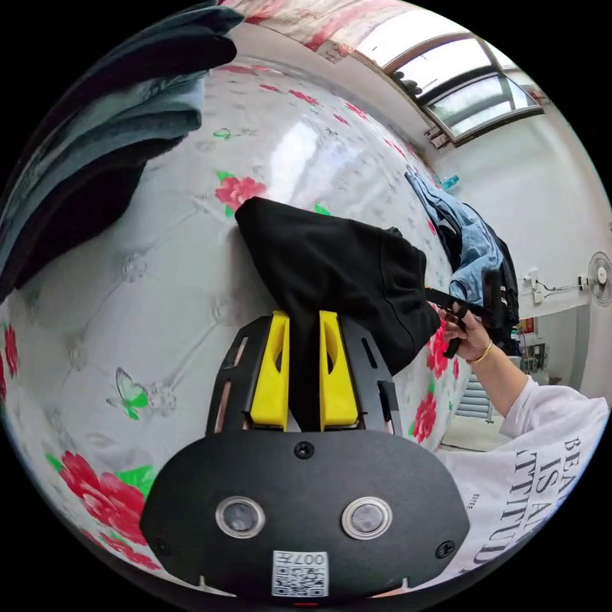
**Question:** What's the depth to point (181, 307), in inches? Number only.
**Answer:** 6.9

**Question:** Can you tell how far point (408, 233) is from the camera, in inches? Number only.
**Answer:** 19.3

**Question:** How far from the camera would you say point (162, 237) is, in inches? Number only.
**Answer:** 6.7

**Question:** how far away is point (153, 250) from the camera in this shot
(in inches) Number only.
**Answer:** 6.4

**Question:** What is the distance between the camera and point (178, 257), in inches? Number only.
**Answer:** 7.0

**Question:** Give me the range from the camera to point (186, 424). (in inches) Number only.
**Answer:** 5.9

